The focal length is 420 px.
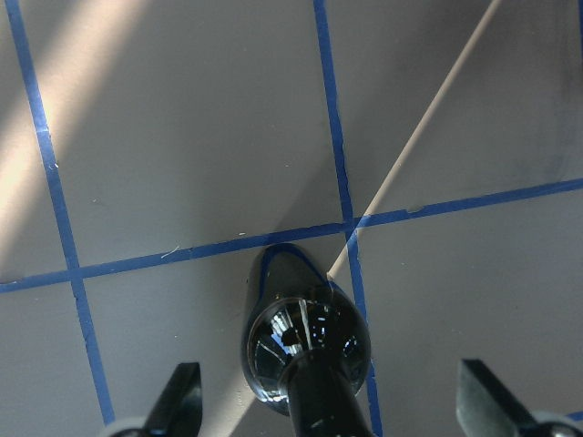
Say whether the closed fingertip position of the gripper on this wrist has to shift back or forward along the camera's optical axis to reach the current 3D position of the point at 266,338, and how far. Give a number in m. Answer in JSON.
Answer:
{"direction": "forward", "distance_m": 0.061}

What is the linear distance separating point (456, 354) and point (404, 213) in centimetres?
15.1

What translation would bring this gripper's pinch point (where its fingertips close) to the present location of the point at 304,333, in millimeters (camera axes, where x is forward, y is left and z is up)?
(57, 7, -2)

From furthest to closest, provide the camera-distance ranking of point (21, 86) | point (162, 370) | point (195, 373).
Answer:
point (162, 370)
point (21, 86)
point (195, 373)

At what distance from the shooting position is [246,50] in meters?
0.353

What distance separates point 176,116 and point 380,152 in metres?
0.179

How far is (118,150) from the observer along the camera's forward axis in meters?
0.352

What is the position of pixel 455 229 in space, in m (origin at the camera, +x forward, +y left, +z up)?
(0.393, -0.149, -0.011)

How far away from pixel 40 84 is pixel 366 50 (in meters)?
0.271

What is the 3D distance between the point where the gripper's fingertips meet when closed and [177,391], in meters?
0.059

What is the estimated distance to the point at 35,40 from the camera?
335mm

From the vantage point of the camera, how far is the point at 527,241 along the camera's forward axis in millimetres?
402

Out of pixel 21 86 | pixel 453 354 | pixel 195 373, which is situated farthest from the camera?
pixel 453 354

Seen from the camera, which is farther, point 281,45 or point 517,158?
point 517,158

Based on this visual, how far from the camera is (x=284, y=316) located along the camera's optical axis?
224 mm

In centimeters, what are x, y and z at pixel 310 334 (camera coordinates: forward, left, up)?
(21.7, -0.7, -6.0)

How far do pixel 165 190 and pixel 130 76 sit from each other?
0.318ft

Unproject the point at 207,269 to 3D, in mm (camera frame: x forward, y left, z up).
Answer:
(373, 78, -46)

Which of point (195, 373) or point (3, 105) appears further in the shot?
point (3, 105)

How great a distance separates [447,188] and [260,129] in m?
0.179

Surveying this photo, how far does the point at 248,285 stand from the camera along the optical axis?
37.8cm

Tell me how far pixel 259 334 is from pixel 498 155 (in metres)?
0.290

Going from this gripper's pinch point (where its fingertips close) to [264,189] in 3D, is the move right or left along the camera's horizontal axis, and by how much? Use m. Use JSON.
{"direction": "left", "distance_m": 0.039}

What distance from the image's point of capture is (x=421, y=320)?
0.401 meters

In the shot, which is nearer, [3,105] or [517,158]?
[3,105]

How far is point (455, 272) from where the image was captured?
399 mm

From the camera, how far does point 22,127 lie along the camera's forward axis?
1.122 feet
